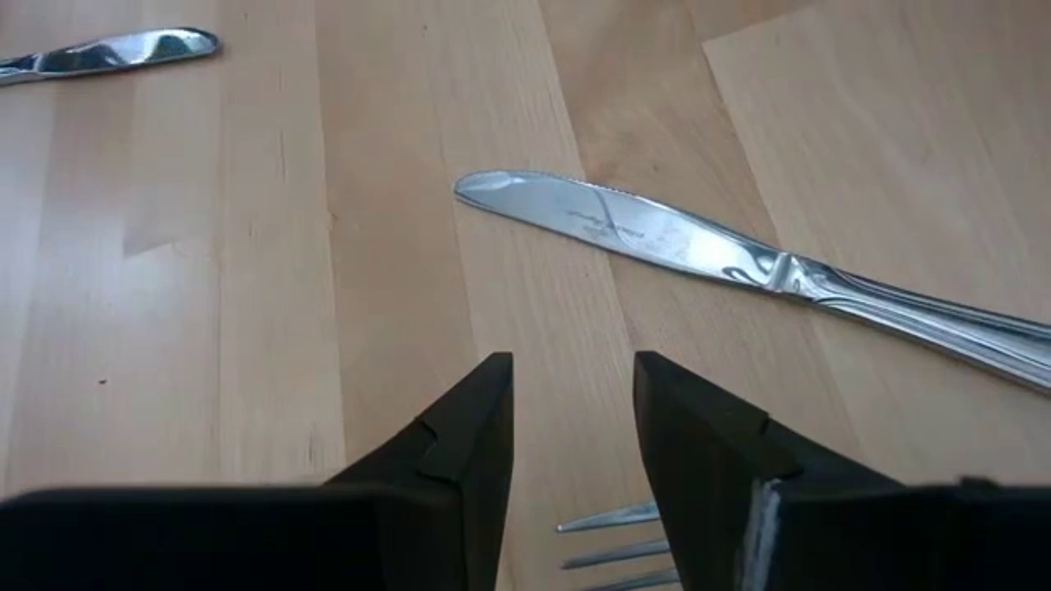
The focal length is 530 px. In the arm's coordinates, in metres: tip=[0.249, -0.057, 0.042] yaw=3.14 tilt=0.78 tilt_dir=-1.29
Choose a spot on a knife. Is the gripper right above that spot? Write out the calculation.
Knife: pixel (690, 238)
Going straight down, the gripper lands at: (601, 415)
Gap right in the picture ≈ 0.028 m
Gap up in the picture ≈ 0.048 m
Picture right, in the arm's axes = (cos(yaw), sin(yaw)) = (cos(3.14), sin(3.14)) = (-1.000, 0.002)
Picture up, in the arm's axes = (-sin(yaw), cos(yaw)) = (-0.002, -1.000)
Move = gap right × picture right + gap up × picture up = 0.028 × (-1.000, 0.002) + 0.048 × (-0.002, -1.000) = (-0.028, -0.048) m
Goal = tip + move = (0.249, -0.057) + (-0.028, -0.048) = (0.221, -0.105) m
Length of the move = √((-0.028)² + (-0.048)²) = 0.056 m
Lined up (within 0.02 m)? 0.056 ≥ 0.02, so no
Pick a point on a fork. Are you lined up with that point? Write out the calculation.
Fork: pixel (631, 519)
Going straight down, the gripper lands at: (601, 415)
Gap right in the picture ≈ 0.006 m
Gap up in the picture ≈ -0.027 m
Picture right, in the arm's axes = (cos(yaw), sin(yaw)) = (cos(3.14), sin(3.14)) = (-1.000, 0.002)
Picture up, in the arm's axes = (-sin(yaw), cos(yaw)) = (-0.002, -1.000)
Move = gap right × picture right + gap up × picture up = 0.006 × (-1.000, 0.002) + (-0.027) × (-0.002, -1.000) = (-0.006, 0.027) m
Goal = tip + move = (0.249, -0.057) + (-0.006, 0.027) = (0.243, -0.030) m
Length of the move = √((-0.006)² + 0.027²) = 0.028 m
Lined up (within 0.02 m)? 0.028 ≥ 0.02, so no
